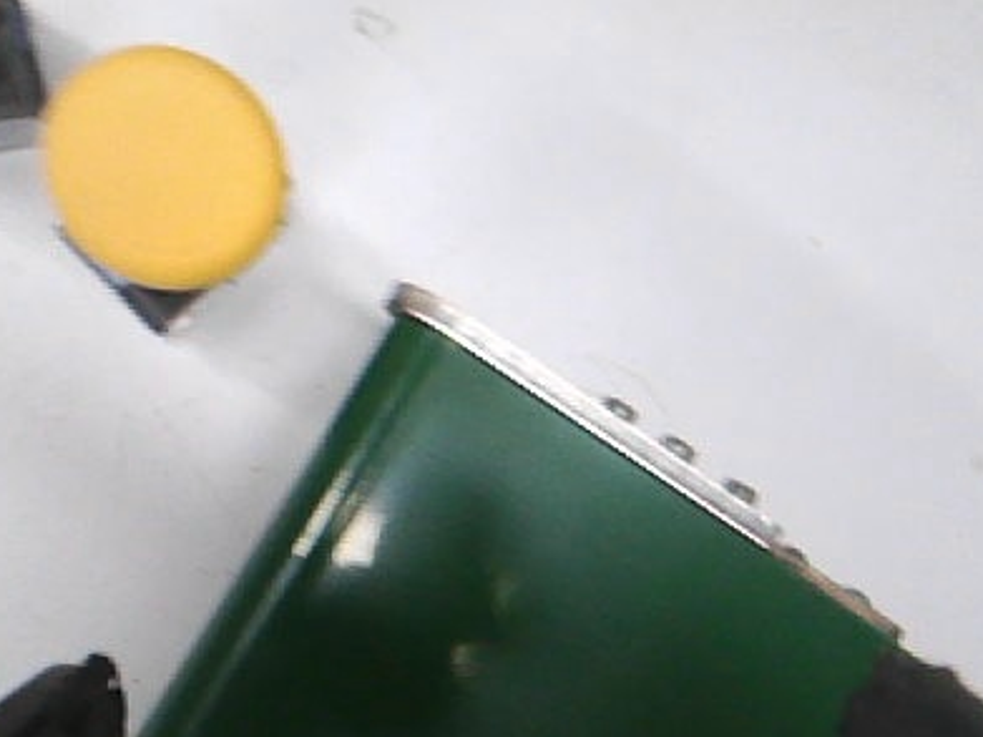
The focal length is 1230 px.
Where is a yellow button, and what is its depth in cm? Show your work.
Pixel: (164, 152)
Opposite edges: (127, 51), (205, 285)
Apparent size = sqrt((205 - 127)**2 + (285 - 51)**2) = 247 px
Physical size ~ 3.9 cm
Distance = focal length * physical size / apparent size = 1230 * 3.9 / 247 = 19.4 cm
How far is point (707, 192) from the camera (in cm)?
30.0
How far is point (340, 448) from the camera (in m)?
0.22
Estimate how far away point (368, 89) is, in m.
0.28
